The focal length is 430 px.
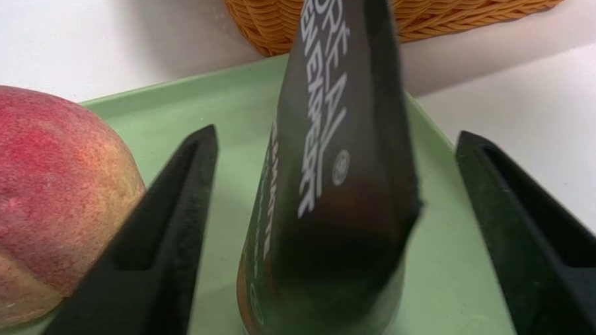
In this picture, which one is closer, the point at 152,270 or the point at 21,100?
the point at 152,270

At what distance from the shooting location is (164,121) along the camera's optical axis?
209 mm

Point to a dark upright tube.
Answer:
(337, 176)

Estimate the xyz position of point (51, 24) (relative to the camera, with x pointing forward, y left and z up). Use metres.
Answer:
(0.262, 0.153, 0.089)

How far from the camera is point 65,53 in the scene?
0.245 metres

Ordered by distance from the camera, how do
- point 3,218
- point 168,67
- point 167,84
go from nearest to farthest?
point 3,218 → point 167,84 → point 168,67

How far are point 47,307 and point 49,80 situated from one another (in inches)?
5.83

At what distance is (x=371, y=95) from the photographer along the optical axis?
46mm

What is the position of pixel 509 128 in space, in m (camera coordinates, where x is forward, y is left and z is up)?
(0.219, -0.110, 0.020)

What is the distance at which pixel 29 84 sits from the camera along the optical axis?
22.7 centimetres

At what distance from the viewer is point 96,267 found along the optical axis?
7.6 cm

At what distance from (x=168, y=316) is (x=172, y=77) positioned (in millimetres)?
181

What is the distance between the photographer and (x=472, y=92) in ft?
0.777

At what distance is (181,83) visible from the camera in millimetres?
210

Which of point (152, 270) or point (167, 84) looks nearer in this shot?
point (152, 270)

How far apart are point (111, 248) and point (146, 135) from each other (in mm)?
132

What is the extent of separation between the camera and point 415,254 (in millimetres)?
170

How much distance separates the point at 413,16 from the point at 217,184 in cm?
14.6
